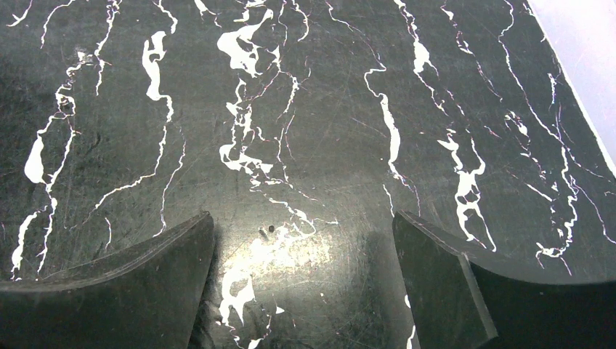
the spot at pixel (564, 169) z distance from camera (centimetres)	20.3
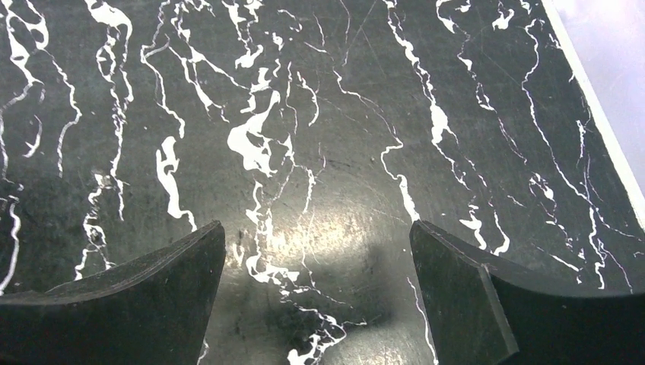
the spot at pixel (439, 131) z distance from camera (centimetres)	22.0
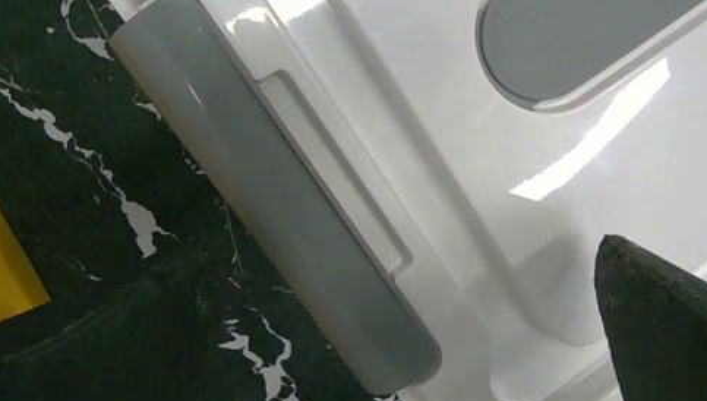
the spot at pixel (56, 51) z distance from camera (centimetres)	27.6
